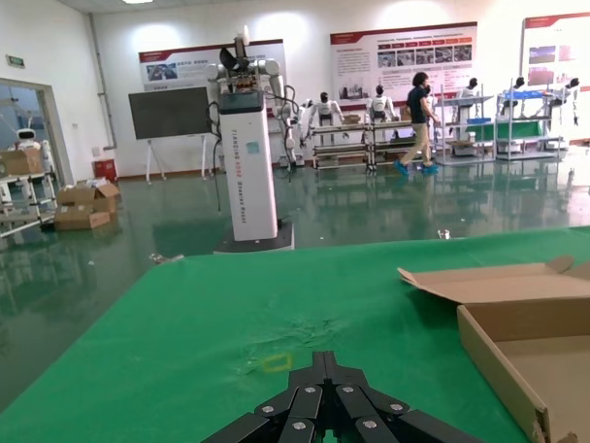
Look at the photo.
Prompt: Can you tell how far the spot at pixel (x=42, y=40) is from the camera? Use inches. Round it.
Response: 223 in

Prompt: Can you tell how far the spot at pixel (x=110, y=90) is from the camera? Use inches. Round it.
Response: 268 in

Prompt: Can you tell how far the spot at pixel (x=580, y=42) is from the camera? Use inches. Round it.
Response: 235 in

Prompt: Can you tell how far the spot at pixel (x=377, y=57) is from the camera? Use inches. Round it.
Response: 254 in

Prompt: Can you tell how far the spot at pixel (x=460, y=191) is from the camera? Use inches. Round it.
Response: 169 in

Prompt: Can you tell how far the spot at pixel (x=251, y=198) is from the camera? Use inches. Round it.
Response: 113 in

